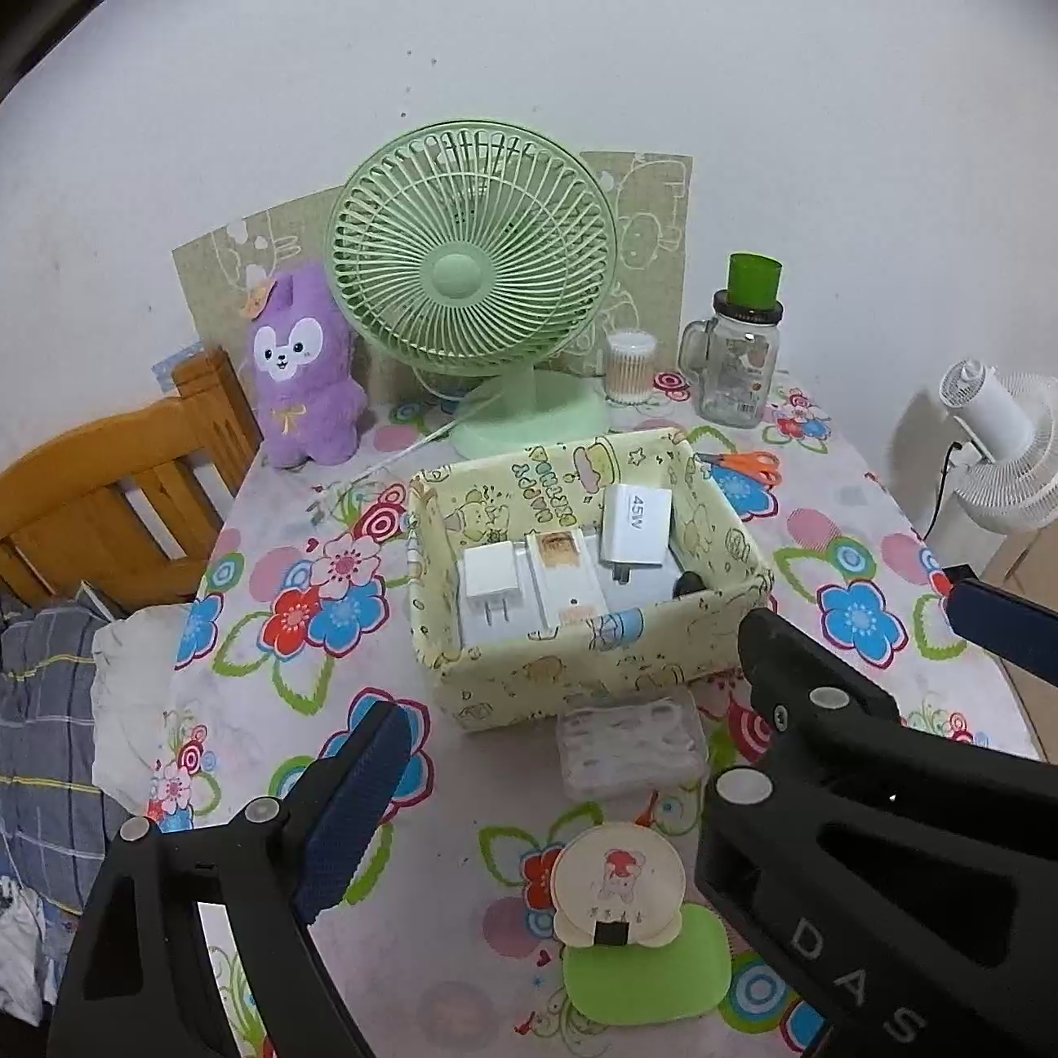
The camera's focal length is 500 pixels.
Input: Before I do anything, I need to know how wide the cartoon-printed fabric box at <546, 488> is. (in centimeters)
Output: 19.6cm.
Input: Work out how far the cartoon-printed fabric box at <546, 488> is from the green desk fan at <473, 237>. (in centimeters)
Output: 18.6cm.
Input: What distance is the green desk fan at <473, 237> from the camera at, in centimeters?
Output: 26.6cm.
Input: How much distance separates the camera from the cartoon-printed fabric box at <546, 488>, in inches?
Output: 14.2in.
